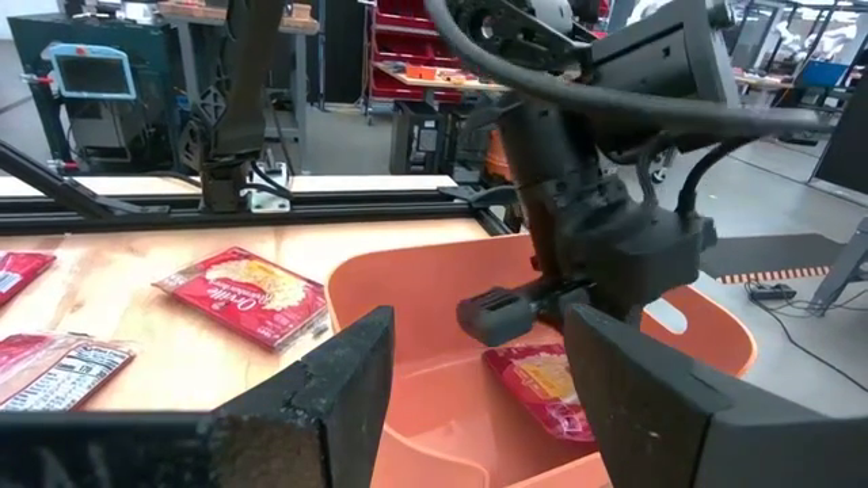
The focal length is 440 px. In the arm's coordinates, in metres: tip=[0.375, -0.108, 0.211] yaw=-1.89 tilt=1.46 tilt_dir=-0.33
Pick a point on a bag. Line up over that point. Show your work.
Bag: at (522, 355)
Spot straight below the gripper: below the image
Offset right in the image ≈ 0.087 m
Offset up in the image ≈ 0.217 m
Image right, in the arm's axes = (cos(yaw), sin(yaw)) = (cos(-1.89), sin(-1.89)) = (-0.314, -0.949)
Image up, in the arm's axes = (-sin(yaw), cos(yaw)) = (0.949, -0.314)
Move = offset right · image right + offset up · image up = 0.087 · (-0.314, -0.949) + 0.217 · (0.949, -0.314) = (0.179, -0.151) m
Target = tip + move = (0.375, -0.108) + (0.179, -0.151) = (0.554, -0.259) m
Distance to move = √(0.179² + (-0.151)²) = 0.234 m
Lined up before the move (within 0.02 m)? 0.234 ≥ 0.02, so no
